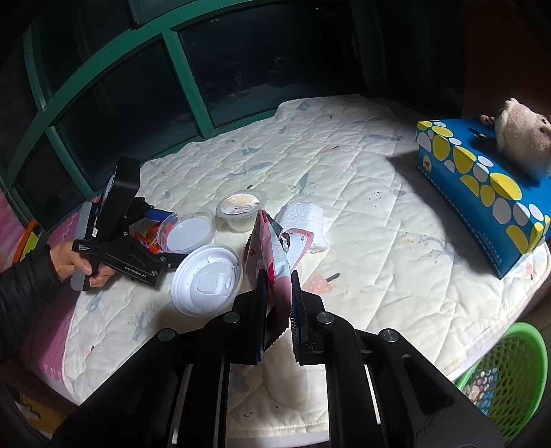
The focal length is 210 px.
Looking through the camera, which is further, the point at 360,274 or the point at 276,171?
the point at 276,171

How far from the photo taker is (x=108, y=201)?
16.4cm

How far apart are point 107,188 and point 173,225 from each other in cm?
15.0

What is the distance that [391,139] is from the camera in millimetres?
363

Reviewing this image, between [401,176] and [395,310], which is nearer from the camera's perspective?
[395,310]

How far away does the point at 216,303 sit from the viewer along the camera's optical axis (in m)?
0.22

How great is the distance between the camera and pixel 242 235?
281 millimetres

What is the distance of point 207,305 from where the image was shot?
21.7cm

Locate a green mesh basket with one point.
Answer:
(510, 372)

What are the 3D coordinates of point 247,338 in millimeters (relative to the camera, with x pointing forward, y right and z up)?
(67, -11, -41)

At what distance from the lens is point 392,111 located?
0.46 meters

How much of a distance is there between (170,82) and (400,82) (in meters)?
0.75

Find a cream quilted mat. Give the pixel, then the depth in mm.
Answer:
[362,241], 225 mm

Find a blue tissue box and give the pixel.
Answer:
(482, 193)

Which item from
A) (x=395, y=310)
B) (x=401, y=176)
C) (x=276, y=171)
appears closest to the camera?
(x=395, y=310)

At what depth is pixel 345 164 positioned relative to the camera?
33.6cm

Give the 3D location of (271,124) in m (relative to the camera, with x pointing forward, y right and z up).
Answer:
(0.561, -0.015, 0.280)

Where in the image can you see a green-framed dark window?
[172,86]

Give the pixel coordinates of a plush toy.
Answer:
(520, 138)

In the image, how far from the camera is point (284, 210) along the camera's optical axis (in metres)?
0.26

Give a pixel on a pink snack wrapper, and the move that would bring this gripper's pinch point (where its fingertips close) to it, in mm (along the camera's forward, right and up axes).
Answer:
(272, 252), offset (-17, -4, 21)

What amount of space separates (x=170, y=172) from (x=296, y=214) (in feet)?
1.42

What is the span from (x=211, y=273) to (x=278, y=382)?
15.2cm
